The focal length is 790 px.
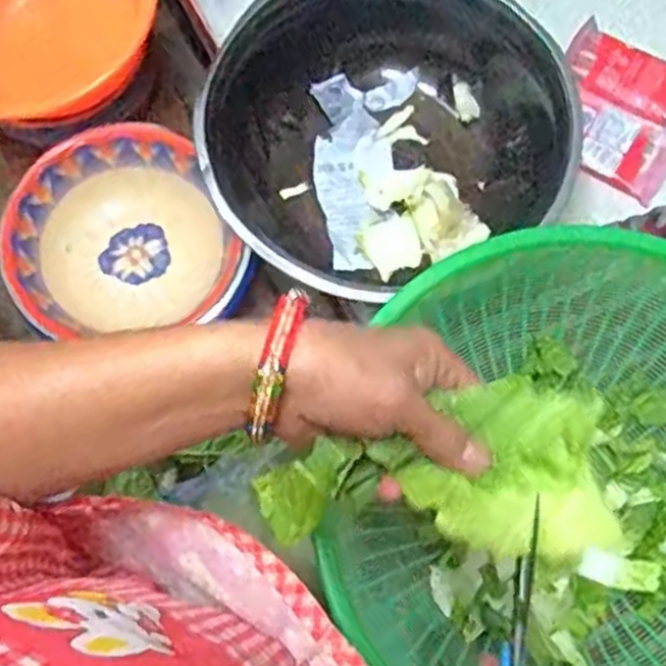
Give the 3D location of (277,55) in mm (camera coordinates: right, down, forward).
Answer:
(-45, -226, 646)

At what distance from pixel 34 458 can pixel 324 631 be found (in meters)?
0.155

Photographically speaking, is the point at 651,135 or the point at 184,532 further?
the point at 651,135

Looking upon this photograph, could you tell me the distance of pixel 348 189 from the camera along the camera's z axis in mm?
674

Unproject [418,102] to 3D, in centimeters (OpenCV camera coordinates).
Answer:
(7.6, -20.5, 69.9)

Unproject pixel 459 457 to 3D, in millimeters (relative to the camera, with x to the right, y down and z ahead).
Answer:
(56, 55, 343)

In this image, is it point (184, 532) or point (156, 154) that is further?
point (156, 154)

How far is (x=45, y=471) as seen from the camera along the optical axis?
340 millimetres

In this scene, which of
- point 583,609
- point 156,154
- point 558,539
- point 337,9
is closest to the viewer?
point 558,539

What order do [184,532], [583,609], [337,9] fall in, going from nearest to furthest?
[184,532] < [583,609] < [337,9]

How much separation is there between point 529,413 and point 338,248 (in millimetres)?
342

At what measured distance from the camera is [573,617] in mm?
534

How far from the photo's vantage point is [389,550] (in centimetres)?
54.1

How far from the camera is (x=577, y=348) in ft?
1.968

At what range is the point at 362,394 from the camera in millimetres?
326

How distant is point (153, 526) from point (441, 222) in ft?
1.134

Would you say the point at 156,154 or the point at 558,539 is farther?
the point at 156,154

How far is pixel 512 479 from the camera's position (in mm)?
343

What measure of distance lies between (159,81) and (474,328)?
1.694 ft

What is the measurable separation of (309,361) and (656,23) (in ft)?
1.998

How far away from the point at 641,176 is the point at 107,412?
517mm

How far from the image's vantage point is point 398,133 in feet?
2.250

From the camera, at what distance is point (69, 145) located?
34.81 inches
